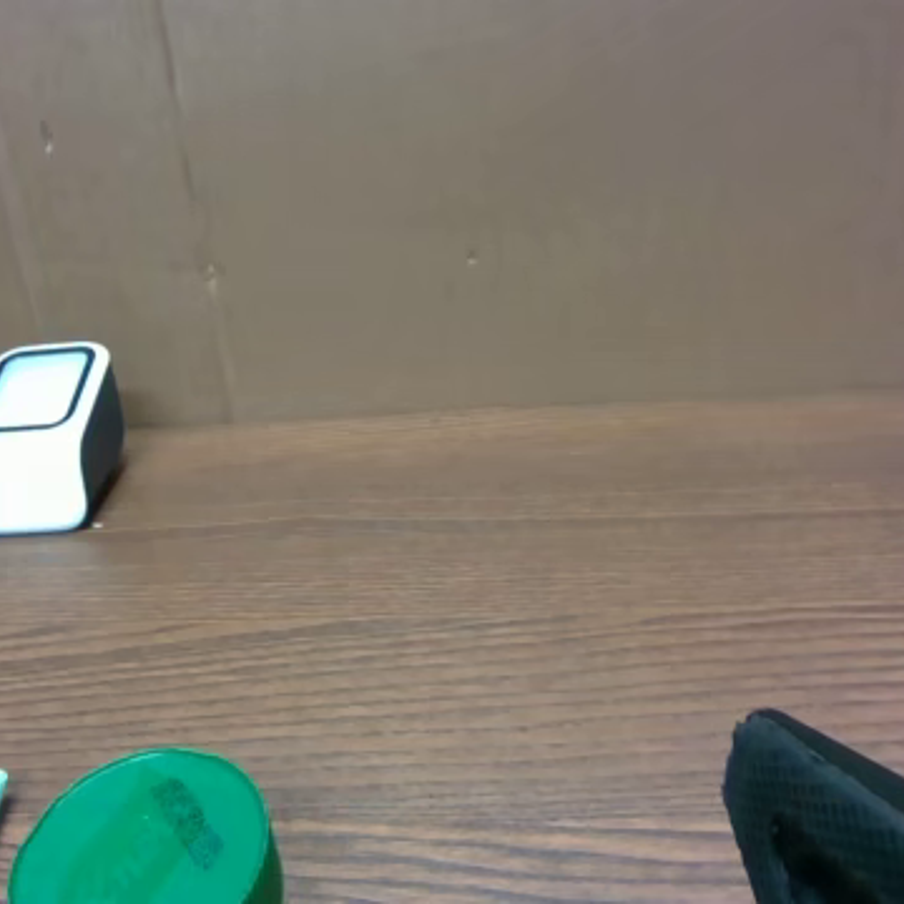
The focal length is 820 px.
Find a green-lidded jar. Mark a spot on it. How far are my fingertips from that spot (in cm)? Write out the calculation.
Where the fingertips would meet: pixel (339, 748), depth ~ 9.5 cm
Green-lidded jar: pixel (151, 837), depth ~ 20.7 cm
Ahead = object depth - fingertip depth = 20.7 - 9.5 = 11.2 cm
Right of the fingertips ~ -4.8 cm
Down from the fingertips ~ 6.4 cm
Straight-line distance = sqrt(ahead**2 + right**2 + down**2) = sqrt(11.2**2 + (-4.8)**2 + 6.4**2) = 13.8 cm
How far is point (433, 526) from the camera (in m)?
0.481
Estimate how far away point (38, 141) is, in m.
0.578
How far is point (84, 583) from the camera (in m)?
0.465
